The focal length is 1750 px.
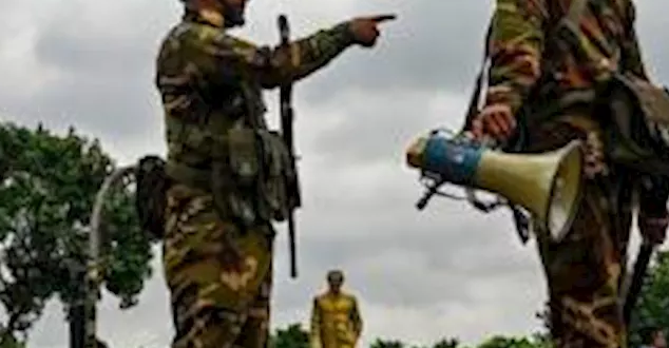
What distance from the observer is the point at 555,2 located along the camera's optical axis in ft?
19.4

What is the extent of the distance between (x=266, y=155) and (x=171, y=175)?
17.2 inches

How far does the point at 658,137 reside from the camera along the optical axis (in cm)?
578

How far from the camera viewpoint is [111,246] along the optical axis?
48.1 m

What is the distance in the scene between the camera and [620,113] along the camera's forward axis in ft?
19.2

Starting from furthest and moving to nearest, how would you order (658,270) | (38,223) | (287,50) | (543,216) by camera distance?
(658,270) > (38,223) > (287,50) > (543,216)

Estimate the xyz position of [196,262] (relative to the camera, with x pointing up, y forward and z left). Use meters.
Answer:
(-0.33, 6.50, 0.51)

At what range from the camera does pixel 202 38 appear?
655cm

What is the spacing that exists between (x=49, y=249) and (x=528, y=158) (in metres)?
43.7

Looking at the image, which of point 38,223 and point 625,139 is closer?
point 625,139

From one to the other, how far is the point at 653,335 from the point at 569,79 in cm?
685

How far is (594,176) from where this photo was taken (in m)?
5.80

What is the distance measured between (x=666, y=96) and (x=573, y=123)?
1.14 feet

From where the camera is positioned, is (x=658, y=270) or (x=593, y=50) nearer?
(x=593, y=50)

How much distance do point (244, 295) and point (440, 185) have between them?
1328 millimetres

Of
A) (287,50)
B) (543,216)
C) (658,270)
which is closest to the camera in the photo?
(543,216)

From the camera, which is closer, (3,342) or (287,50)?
(287,50)

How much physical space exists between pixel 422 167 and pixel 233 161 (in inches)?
50.5

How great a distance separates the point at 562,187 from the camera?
548 centimetres

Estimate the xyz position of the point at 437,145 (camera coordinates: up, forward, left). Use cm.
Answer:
(9, 537, -32)

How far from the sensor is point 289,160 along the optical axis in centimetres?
674

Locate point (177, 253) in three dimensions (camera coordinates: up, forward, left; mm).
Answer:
(-299, 6594, 589)

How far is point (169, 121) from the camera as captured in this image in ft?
22.3
